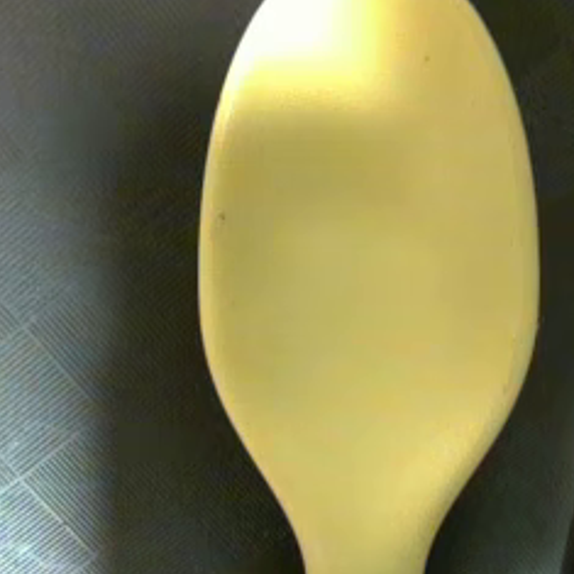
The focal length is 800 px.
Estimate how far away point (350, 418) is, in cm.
8.0
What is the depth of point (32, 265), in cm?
8.5
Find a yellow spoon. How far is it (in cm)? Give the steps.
Pixel: (370, 201)
Opposite edges: (221, 393), (516, 393)
Size in the image = 516 - 221 = 295 px
True size ≈ 3.0 cm
Distance = focal length * true size / size in the image = 800 * 3.0 / 295 = 8.1 cm
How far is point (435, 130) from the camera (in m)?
0.075
